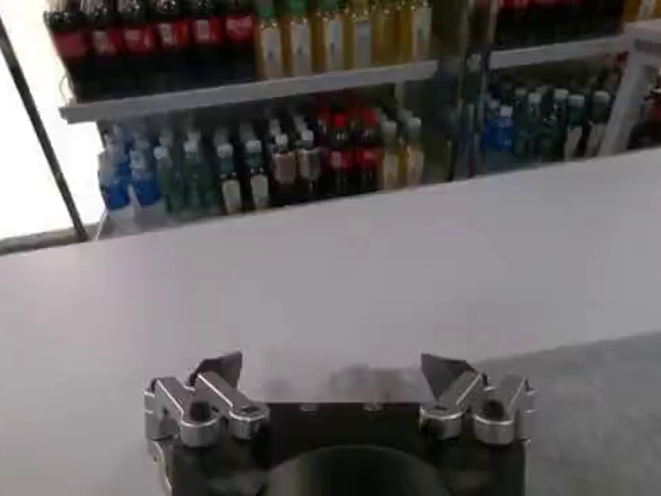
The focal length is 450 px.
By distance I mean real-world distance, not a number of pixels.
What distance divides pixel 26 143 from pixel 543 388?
1.872 metres

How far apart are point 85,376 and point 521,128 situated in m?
1.286

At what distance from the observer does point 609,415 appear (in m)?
0.214

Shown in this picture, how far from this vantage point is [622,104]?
1108 millimetres

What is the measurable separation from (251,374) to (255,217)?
166 millimetres

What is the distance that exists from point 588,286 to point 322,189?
0.960m

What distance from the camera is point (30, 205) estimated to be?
1686mm

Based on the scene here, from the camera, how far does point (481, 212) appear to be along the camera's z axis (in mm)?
371

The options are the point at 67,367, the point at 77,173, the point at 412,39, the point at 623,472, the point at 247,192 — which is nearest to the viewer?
the point at 623,472

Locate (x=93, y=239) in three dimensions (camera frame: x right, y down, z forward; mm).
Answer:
(-611, -22, 1107)

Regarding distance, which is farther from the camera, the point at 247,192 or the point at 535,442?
the point at 247,192

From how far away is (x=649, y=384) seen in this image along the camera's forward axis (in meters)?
0.228

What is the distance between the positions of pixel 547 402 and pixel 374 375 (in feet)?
0.276

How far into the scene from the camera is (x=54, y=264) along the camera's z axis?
33.2 cm

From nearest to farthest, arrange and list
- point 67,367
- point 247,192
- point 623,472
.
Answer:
point 623,472
point 67,367
point 247,192

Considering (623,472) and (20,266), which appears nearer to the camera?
(623,472)

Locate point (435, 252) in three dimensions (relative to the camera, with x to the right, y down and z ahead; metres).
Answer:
(0.075, 0.004, 0.327)

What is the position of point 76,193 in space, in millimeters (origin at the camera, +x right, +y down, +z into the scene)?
(-1007, -215, 1697)

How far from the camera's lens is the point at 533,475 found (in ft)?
0.626

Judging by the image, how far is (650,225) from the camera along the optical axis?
0.347 meters

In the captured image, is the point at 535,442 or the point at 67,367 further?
the point at 67,367

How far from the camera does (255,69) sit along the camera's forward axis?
104.3 cm

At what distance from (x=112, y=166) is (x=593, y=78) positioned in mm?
1412
